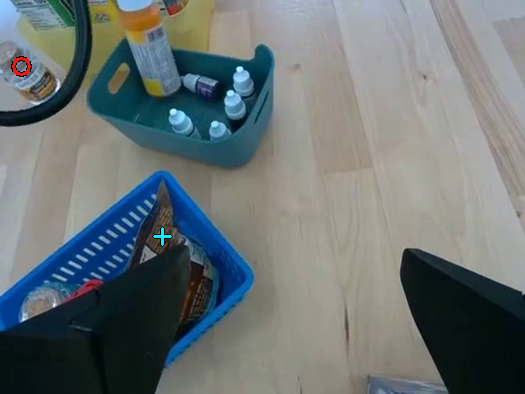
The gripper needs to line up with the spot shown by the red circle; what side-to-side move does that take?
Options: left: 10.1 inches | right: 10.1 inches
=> left: 10.1 inches
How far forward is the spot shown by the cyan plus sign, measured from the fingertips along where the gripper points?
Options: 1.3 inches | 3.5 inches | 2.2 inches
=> 3.5 inches
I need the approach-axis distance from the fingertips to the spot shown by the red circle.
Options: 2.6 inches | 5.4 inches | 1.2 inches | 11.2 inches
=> 11.2 inches
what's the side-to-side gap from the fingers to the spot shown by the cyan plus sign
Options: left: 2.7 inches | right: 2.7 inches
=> left: 2.7 inches
